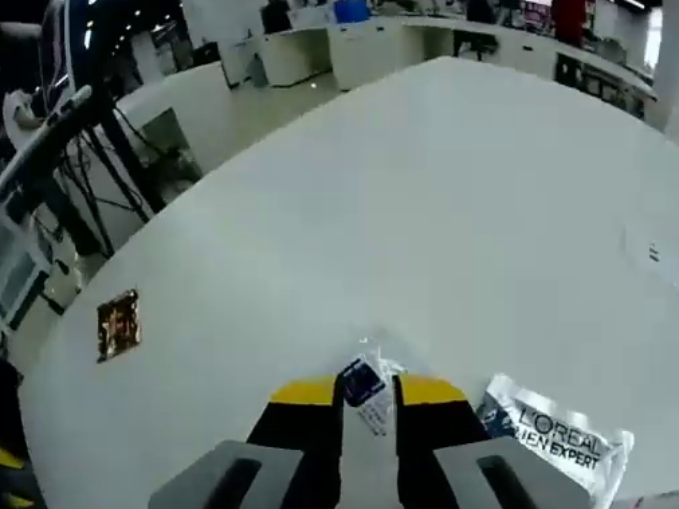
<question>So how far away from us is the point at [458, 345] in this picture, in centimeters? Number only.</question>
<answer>14.8</answer>
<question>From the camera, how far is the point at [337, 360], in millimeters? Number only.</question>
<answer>156</answer>
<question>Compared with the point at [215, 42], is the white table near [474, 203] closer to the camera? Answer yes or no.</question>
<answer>yes</answer>
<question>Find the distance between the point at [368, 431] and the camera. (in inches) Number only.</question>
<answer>5.0</answer>
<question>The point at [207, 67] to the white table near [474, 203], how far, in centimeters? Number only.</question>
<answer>183.0</answer>
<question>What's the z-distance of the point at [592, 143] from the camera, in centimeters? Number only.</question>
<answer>27.1</answer>
